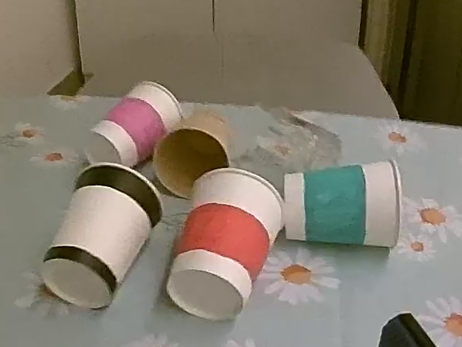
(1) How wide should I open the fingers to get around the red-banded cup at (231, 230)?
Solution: About 6.0 cm across.
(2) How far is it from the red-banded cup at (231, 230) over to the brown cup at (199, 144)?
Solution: roughly 13.7 cm
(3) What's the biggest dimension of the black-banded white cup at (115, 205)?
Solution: 10.9 cm, roughly.
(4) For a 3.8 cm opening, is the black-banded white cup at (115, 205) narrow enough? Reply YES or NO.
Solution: NO
